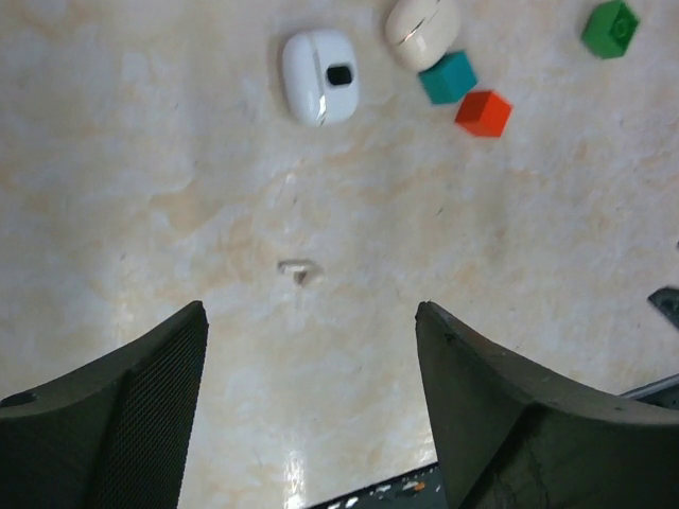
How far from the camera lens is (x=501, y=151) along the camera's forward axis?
0.376 metres

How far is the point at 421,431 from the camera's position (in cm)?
40.4

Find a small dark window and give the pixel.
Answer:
(342, 75)

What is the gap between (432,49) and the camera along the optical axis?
11.65 inches

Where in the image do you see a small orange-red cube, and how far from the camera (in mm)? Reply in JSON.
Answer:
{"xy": [483, 112], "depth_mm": 325}

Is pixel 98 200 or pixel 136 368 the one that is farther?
pixel 98 200

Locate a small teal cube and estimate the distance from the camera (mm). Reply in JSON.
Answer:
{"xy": [448, 77], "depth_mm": 304}

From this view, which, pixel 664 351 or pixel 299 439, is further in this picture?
pixel 664 351

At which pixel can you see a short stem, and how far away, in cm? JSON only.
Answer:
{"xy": [299, 270], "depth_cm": 30.4}

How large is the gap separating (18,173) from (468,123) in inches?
11.24

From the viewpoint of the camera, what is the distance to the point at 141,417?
8.7cm

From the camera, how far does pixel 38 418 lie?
0.055 metres

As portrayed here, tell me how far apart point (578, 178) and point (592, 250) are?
0.080 m

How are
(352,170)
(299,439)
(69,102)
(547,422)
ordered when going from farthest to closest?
(299,439) → (352,170) → (69,102) → (547,422)

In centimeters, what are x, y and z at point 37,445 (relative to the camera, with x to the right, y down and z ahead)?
(-3.7, 2.3, 5.3)

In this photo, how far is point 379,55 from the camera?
0.998 feet

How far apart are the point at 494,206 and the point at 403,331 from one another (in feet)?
0.421

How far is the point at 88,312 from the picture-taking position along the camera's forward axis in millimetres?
251

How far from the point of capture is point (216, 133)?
26.4cm

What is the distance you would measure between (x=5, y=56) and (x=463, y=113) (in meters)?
0.283

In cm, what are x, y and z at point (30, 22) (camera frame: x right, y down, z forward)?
(-14.9, -11.2, 21.0)
